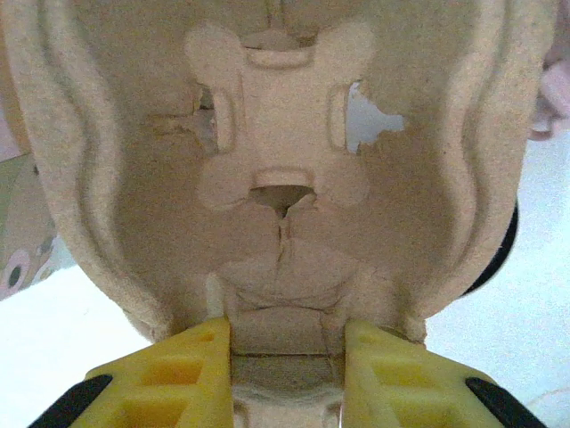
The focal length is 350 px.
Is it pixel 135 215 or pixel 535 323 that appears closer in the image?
pixel 135 215

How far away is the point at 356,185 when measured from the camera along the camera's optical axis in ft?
0.38

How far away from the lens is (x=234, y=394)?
0.09 meters

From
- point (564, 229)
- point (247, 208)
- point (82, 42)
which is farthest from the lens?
point (564, 229)

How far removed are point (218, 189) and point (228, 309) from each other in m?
0.04

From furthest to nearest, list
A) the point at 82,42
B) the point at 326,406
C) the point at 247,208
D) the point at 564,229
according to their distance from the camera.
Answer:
the point at 564,229 > the point at 247,208 > the point at 326,406 > the point at 82,42

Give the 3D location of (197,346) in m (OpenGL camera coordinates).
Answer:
(-0.019, -0.029, -0.076)

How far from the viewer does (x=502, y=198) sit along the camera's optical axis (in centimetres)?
7.5

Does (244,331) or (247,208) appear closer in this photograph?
(244,331)

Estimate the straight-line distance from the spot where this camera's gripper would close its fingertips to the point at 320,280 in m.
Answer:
0.02

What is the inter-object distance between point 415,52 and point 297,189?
0.06m

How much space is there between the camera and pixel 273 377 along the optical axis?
8.7 centimetres

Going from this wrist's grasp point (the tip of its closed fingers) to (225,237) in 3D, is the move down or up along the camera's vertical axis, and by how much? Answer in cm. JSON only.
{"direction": "up", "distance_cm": 2.7}

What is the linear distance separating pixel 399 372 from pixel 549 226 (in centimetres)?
22.4

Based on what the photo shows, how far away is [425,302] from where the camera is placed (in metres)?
0.09

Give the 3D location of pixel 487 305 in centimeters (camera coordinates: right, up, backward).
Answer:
(13.9, -6.2, -23.6)

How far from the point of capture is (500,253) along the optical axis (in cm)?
18.7

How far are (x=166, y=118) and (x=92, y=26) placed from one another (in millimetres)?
28

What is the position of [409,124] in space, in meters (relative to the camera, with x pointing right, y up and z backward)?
(0.032, 0.023, -0.090)

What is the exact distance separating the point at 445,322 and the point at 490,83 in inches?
8.12

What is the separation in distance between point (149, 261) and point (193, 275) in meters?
0.01

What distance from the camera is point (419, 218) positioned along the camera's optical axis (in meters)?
0.09

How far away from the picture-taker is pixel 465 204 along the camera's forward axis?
7.8 cm

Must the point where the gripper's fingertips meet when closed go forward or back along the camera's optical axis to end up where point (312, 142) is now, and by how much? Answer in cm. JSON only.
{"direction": "forward", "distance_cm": 2.2}

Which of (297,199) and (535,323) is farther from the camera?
(535,323)

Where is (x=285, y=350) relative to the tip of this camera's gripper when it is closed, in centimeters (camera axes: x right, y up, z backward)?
(-0.1, -0.1, 0.4)

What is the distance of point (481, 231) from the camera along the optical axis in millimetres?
78
